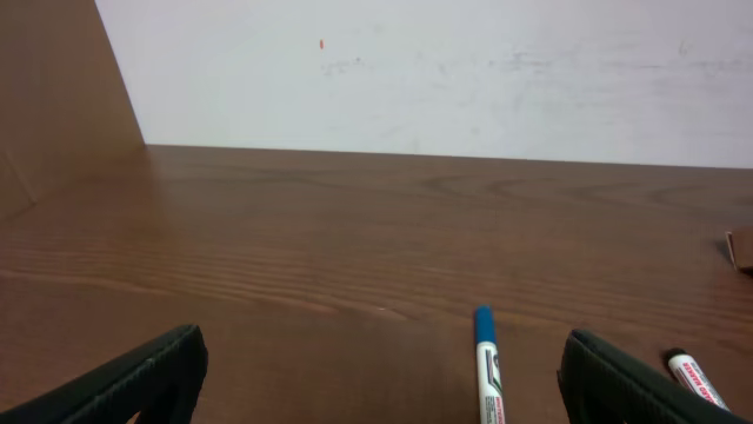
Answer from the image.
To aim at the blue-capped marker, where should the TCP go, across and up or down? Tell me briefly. Go 76 millimetres to the right and 136 millimetres down.
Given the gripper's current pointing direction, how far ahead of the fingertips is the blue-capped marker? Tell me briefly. Estimated 124 millimetres.
